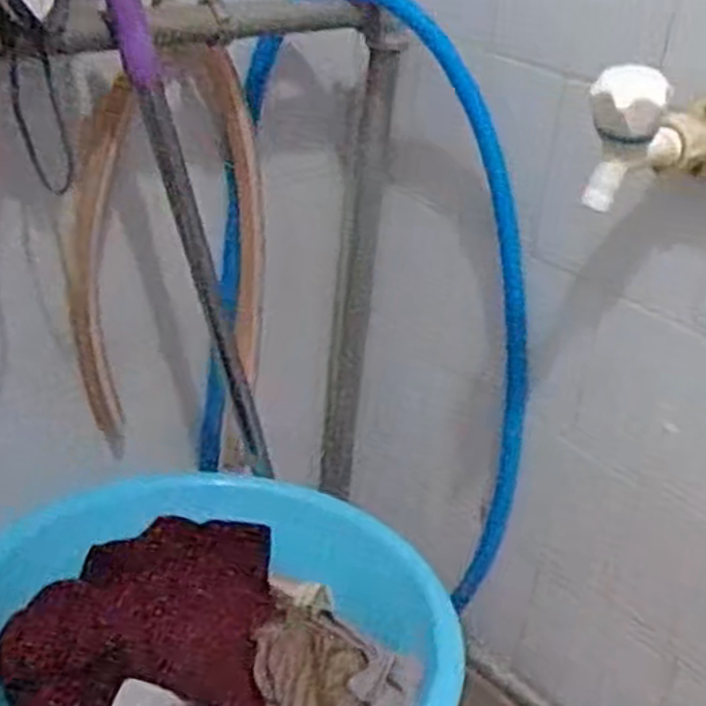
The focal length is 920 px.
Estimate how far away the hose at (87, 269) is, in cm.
77.2
